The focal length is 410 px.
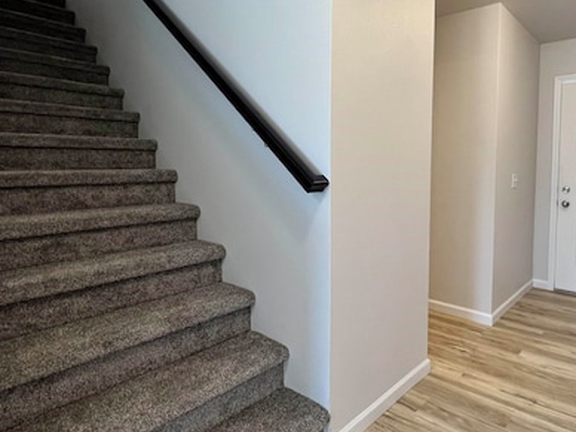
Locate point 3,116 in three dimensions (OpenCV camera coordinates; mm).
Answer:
(-1401, -516, 2324)

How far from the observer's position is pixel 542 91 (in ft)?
11.0

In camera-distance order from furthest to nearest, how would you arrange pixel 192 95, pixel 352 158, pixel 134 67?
pixel 134 67, pixel 192 95, pixel 352 158

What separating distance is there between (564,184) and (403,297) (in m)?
2.39

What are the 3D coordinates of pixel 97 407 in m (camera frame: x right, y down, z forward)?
(-0.61, 0.63, 1.55)

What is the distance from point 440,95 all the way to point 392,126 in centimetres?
142

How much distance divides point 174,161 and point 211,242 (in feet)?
1.81

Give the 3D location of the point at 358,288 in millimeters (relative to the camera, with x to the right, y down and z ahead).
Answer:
(316, 310, 1781)

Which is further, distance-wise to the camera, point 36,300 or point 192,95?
point 192,95

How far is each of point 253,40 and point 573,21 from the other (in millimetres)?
2639

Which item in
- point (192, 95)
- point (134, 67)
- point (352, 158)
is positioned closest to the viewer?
point (352, 158)

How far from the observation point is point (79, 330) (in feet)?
5.56

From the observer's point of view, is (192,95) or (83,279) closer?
(83,279)

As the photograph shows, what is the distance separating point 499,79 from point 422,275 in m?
1.61

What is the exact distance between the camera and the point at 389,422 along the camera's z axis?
6.40ft

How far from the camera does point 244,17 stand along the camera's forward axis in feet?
6.02

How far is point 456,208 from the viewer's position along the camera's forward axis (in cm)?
299

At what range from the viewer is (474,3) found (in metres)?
2.64

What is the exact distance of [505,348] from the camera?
2.53 metres

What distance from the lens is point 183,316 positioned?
1800 millimetres

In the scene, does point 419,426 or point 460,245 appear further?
point 460,245

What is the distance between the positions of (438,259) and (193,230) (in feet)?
6.25

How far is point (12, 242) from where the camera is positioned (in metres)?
1.81
